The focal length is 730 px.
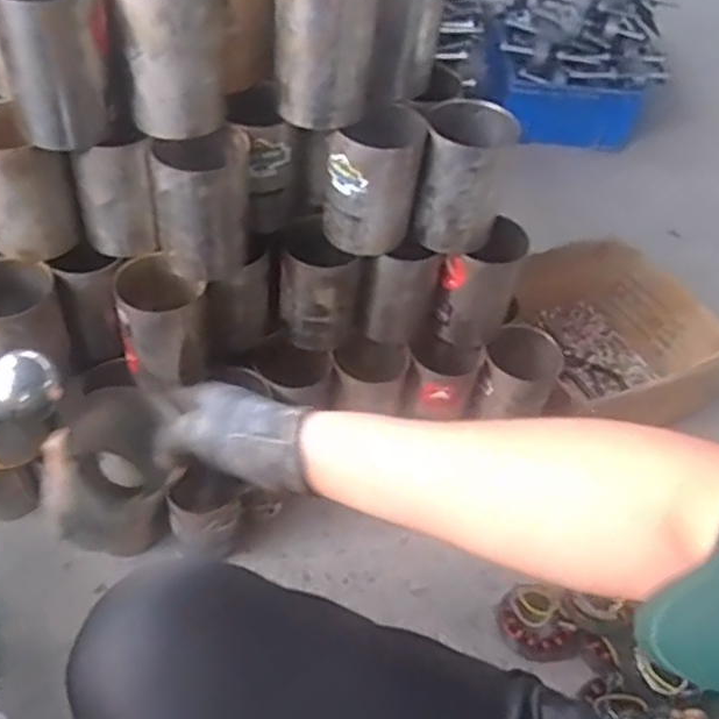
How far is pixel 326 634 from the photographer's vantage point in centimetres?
44.9

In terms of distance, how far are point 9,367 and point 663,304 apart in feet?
3.660

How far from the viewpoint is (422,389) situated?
89.1cm

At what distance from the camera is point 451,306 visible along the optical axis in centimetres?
86.5

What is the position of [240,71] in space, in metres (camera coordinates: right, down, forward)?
(-0.121, -0.290, 0.732)

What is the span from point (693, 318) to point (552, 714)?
0.848 m

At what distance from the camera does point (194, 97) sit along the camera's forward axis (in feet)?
2.162

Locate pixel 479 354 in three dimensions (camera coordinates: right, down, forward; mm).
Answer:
(144, -6, 904)

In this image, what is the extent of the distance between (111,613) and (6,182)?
1.415 ft

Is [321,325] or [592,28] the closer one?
[321,325]

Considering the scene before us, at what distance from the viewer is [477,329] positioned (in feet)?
2.929

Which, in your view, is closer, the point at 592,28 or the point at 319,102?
the point at 319,102

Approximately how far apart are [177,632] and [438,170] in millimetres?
514

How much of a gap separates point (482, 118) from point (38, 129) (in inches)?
17.30

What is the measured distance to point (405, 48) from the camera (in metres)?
0.731

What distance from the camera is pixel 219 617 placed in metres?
0.419

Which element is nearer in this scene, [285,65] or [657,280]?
[285,65]

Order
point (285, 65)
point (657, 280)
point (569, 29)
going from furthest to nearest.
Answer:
point (569, 29), point (657, 280), point (285, 65)

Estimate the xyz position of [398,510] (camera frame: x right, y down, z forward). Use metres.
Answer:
(0.025, 0.102, 0.499)

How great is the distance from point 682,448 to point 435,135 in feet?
1.361

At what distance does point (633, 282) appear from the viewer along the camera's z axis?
124.4 centimetres

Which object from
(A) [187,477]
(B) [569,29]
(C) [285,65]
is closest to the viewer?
(A) [187,477]

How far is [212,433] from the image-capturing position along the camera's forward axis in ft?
1.662
